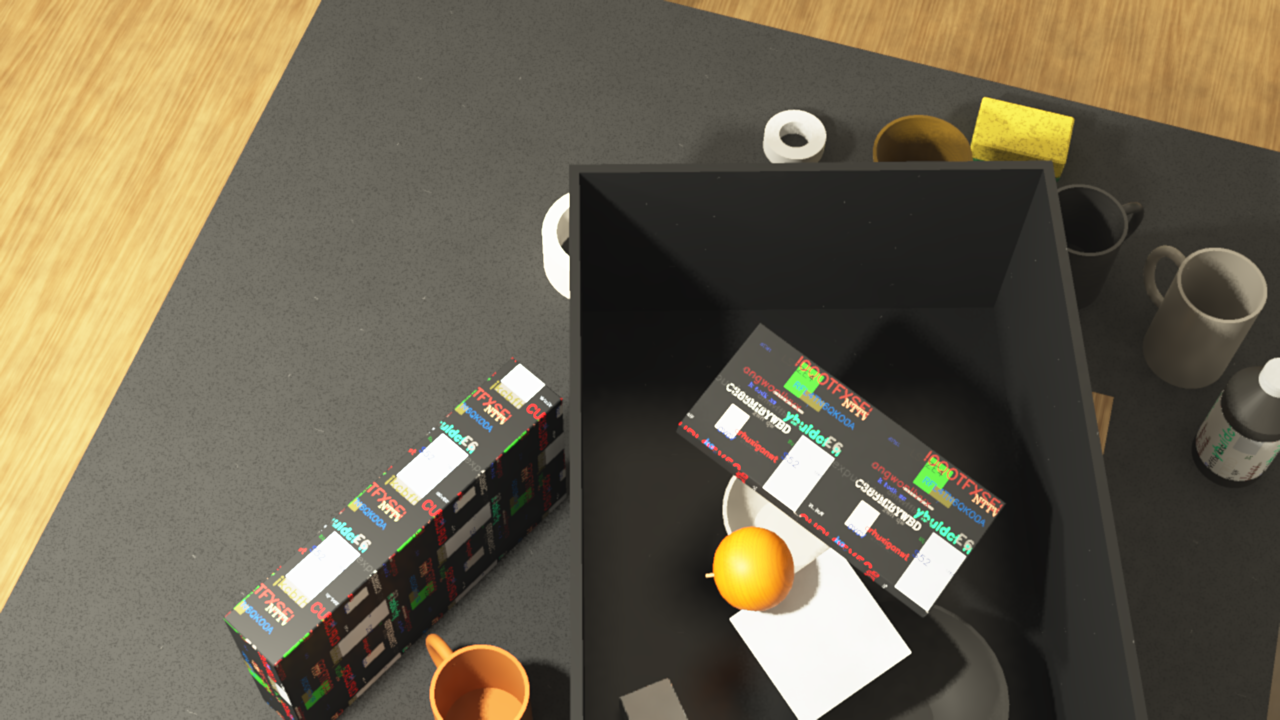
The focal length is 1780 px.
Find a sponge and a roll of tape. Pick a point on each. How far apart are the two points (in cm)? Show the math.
Sponge: at (1021, 134), depth ~ 172.2 cm
Roll of tape: at (796, 126), depth ~ 174.9 cm
Gap in the image plane ~ 21.6 cm
Depth gap = 174.9 - 172.2 = 2.7 cm
Distance = sqrt(gap in the image plane**2 + depth gap**2) = sqrt(21.6**2 + 2.7**2) = 21.8 cm
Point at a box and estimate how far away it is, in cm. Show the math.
Location: (405, 549)
Edge pixels: (258, 687), (562, 412)
Size in the image = sqrt((562 - 258)**2 + (687 - 412)**2) = 410 px
Physical size ~ 31.9 cm
Depth = focal length * physical size / size in the image = 1780 * 31.9 / 410 = 138.5 cm
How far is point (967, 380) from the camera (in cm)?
161.7
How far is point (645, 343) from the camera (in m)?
1.631
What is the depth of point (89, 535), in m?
1.529
